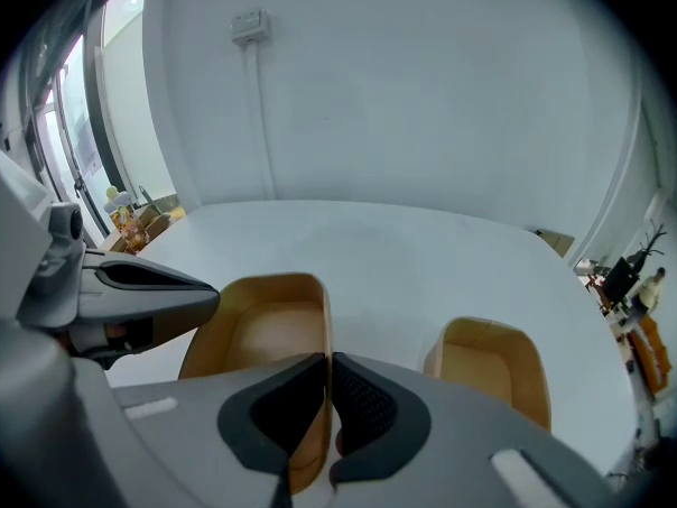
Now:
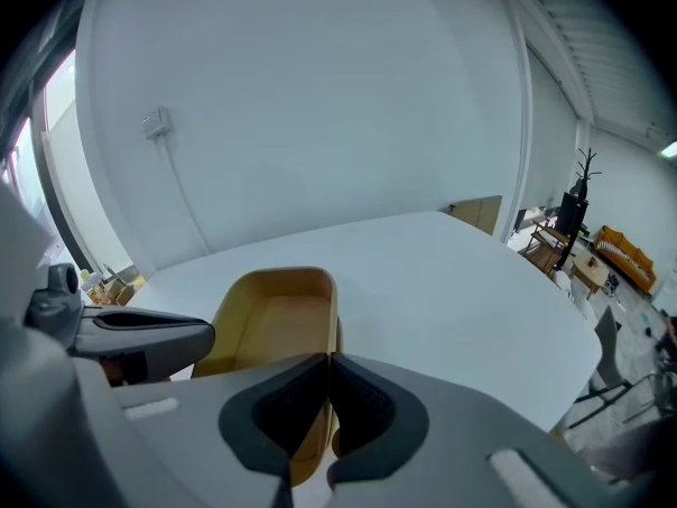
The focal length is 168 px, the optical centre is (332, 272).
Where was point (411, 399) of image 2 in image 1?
on the gripper
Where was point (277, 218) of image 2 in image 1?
[373, 179]
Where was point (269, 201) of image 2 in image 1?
[371, 156]
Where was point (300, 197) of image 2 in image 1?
[408, 165]
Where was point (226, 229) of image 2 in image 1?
[306, 175]
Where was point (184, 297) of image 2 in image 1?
[242, 246]
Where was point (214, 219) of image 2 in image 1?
[295, 158]
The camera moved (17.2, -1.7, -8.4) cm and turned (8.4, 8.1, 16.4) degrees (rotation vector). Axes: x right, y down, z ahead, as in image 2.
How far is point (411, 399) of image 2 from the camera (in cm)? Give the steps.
In image 1: it moves with the camera, so can't triangulate
Depth: about 5.4 cm
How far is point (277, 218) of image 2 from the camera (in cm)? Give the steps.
In image 1: (373, 179)
Lens distortion: too large to triangulate
Depth: about 55.8 cm
